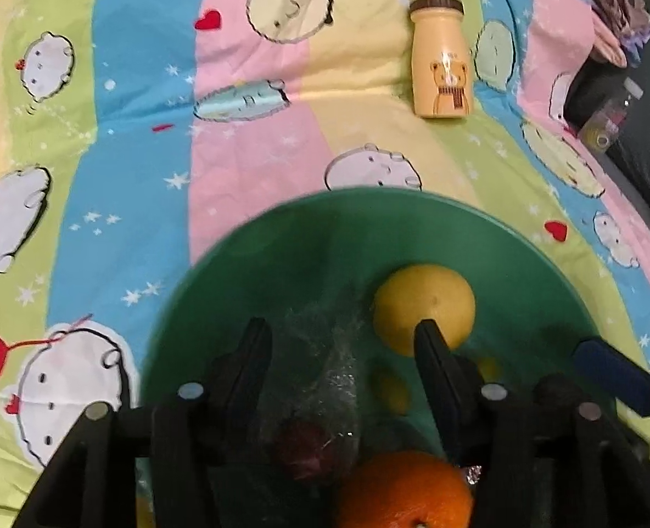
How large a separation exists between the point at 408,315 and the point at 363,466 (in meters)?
0.078

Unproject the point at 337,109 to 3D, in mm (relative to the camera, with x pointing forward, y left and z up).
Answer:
(327, -12, 162)

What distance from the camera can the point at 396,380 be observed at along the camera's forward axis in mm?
182

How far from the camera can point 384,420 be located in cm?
16.8

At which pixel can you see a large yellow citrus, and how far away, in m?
[423, 309], 0.161 m

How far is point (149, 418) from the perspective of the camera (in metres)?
0.070

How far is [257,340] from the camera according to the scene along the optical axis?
0.105 meters

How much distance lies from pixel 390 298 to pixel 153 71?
32.1cm

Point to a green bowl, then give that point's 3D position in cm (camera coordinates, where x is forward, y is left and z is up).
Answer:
(247, 279), at (15.1, 3.5, -0.7)

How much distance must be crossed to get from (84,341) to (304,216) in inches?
6.47

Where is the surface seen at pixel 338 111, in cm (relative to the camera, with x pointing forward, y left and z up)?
(32.5, -1.3, 15.8)

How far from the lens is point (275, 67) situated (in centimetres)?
30.3

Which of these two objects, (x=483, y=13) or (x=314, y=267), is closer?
(x=314, y=267)

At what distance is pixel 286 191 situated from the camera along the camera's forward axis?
0.249 meters

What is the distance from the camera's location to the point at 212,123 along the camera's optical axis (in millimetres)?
298

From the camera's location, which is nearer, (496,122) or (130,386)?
(130,386)

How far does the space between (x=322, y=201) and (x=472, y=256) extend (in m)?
0.088

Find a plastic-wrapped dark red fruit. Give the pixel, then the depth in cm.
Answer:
(308, 449), 13.9 cm

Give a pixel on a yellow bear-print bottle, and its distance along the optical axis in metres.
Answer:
[442, 65], 0.287 metres

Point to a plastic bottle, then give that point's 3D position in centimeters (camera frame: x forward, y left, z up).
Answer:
(610, 119), at (38.0, -48.6, 24.0)

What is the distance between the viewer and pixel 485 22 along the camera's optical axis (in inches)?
12.83

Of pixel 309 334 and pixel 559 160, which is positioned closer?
pixel 309 334
